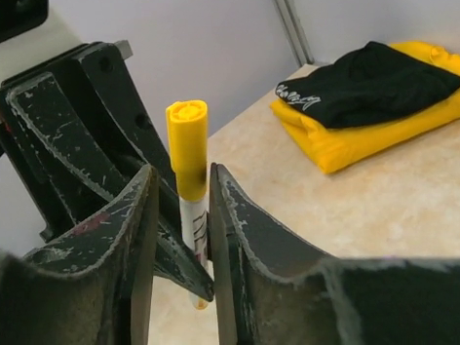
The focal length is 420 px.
> how wide the yellow cap is? Measure in inches. Answer in JSON.
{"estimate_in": 0.5}
> The yellow cap is how far from the camera? Measure in inches. Answer in JSON.
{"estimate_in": 5.0}
